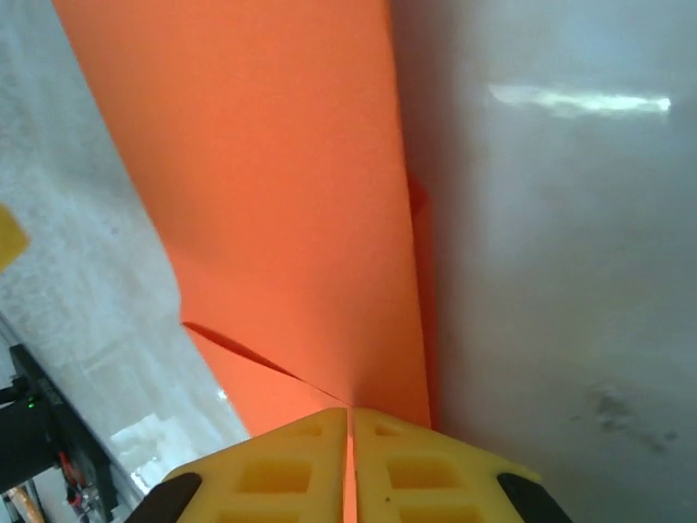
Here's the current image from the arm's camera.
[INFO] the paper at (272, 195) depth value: 9.3 centimeters
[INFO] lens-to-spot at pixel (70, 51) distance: 15.3 centimeters
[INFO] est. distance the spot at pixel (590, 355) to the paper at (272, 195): 6.7 centimeters
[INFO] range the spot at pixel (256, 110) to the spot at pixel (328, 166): 2.2 centimeters
